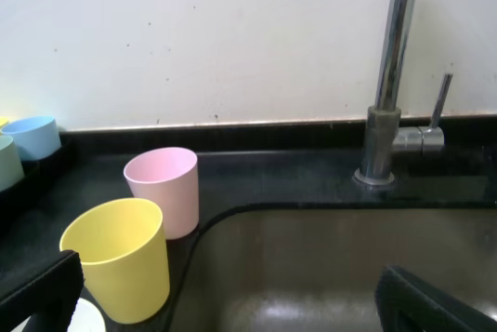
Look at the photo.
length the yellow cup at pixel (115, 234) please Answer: 9.9 cm
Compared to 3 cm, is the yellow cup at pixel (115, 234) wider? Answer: Yes
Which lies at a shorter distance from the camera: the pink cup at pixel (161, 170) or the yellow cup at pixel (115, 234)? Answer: The yellow cup
